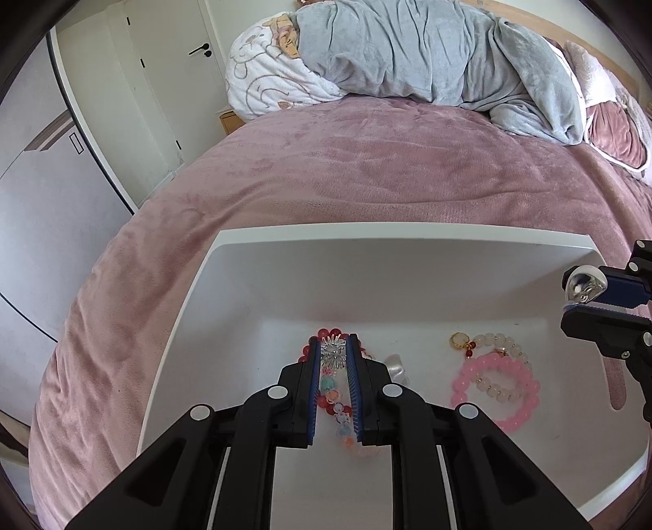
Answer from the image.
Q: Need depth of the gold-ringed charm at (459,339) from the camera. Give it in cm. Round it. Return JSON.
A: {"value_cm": 19}
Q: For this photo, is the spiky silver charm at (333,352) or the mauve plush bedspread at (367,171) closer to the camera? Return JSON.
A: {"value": "spiky silver charm"}
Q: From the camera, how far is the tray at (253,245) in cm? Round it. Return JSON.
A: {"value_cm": 15}
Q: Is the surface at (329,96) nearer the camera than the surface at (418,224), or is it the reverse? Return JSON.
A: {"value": "surface at (418,224)"}
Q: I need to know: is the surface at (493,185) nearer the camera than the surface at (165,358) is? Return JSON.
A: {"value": false}
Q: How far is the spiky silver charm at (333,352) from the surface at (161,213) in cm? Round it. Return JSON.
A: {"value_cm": 36}
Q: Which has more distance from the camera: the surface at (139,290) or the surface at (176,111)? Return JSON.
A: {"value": "surface at (176,111)"}
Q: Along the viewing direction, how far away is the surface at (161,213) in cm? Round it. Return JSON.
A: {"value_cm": 32}
